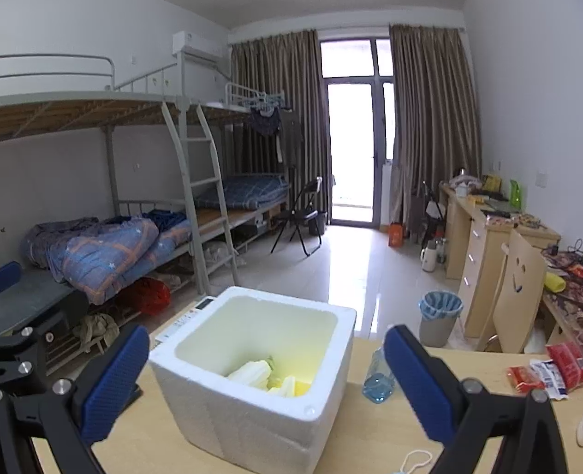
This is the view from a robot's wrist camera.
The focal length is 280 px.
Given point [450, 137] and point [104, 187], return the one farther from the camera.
Point [450, 137]
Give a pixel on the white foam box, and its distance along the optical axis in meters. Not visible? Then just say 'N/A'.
[257, 434], 0.21 m
